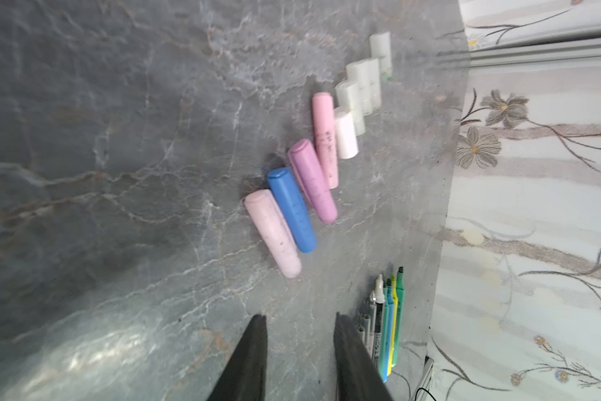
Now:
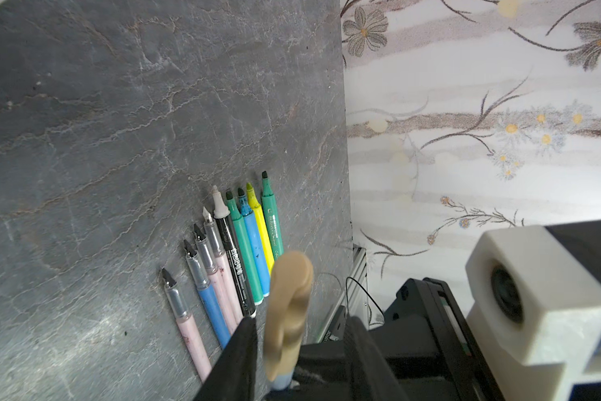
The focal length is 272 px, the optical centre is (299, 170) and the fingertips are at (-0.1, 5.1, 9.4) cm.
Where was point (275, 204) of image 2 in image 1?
[402, 298]
